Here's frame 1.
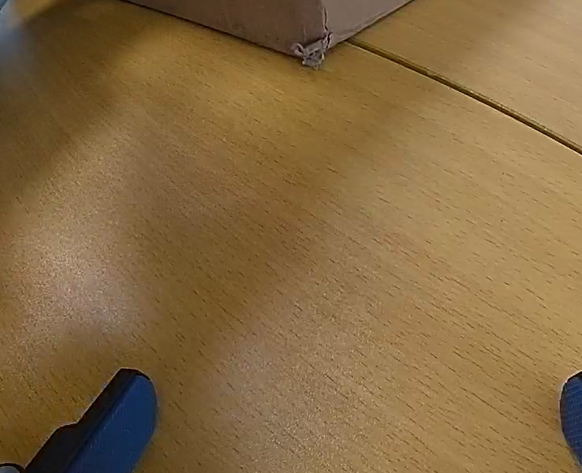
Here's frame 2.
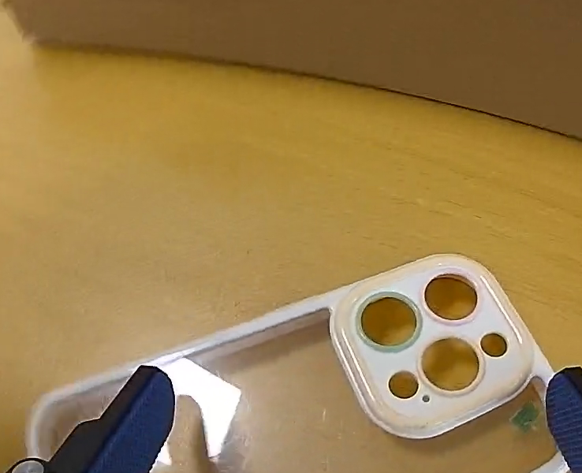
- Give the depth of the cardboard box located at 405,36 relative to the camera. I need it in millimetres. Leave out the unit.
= 172
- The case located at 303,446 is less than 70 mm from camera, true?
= No.
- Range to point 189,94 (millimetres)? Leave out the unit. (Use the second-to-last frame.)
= 204
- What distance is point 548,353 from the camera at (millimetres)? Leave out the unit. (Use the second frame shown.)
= 125
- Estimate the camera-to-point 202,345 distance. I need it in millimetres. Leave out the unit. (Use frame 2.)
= 147
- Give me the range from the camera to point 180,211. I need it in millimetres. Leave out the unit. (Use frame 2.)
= 181
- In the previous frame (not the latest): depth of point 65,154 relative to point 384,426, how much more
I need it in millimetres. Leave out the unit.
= 74
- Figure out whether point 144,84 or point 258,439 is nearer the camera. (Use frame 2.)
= point 258,439
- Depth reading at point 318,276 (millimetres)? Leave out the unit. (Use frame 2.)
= 155
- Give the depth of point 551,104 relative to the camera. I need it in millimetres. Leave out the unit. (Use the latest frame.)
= 163
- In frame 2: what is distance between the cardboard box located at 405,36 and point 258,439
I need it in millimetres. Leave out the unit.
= 151
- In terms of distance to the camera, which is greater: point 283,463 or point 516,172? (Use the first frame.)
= point 516,172
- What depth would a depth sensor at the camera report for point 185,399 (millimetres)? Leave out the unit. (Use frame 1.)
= 126
